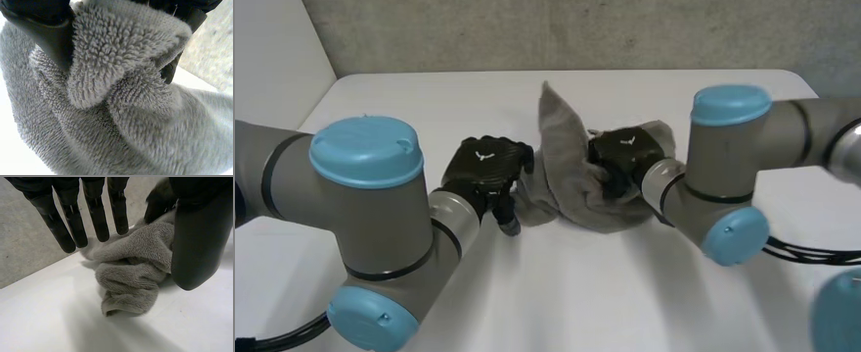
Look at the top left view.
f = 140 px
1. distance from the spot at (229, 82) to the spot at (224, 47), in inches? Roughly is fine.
4
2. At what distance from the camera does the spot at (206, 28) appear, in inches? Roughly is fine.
18
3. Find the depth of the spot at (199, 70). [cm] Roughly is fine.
50
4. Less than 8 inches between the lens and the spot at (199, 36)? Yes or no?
no
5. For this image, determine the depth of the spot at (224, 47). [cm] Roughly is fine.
45
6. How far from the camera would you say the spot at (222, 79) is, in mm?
467
